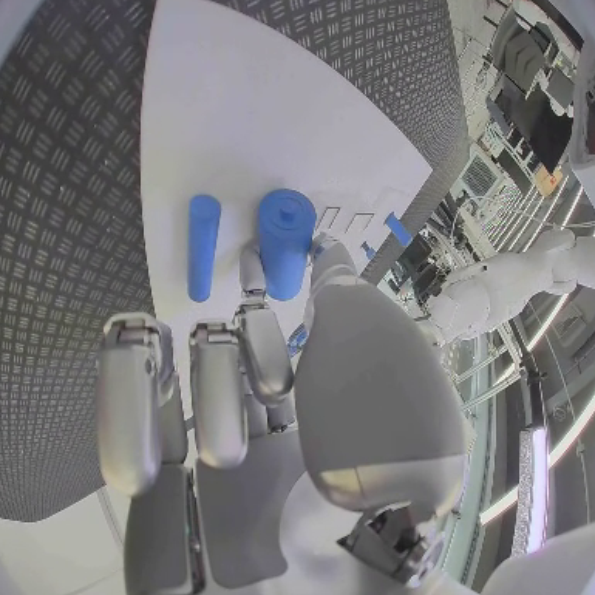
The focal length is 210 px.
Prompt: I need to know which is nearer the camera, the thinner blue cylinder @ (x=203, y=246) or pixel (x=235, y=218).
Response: The thinner blue cylinder @ (x=203, y=246).

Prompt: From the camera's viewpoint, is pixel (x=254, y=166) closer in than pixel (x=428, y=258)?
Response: Yes.

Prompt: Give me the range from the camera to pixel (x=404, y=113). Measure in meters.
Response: About 0.142 m.

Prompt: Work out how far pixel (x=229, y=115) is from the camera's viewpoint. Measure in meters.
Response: About 0.072 m.

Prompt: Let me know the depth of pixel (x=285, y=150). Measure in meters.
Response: About 0.103 m.

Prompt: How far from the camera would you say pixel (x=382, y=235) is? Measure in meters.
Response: About 0.327 m.

